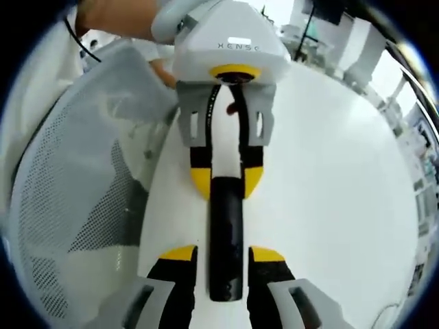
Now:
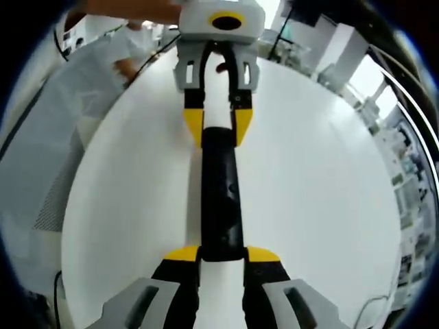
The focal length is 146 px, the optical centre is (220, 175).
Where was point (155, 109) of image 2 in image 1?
[232, 138]
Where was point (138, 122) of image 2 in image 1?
[216, 156]
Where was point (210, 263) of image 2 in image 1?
hidden
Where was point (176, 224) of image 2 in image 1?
hidden
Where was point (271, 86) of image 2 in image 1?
[325, 105]
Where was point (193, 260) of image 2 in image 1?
on the gripper
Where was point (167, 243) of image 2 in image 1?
hidden
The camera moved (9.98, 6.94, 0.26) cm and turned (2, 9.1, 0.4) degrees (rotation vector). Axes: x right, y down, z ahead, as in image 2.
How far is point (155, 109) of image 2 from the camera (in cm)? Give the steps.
In image 1: (232, 138)
Lens distortion: too large to triangulate
Estimated depth ≈ 22.5 cm
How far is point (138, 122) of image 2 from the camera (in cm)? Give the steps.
In image 1: (216, 156)
Lens distortion: too large to triangulate
Estimated depth ≈ 20.5 cm
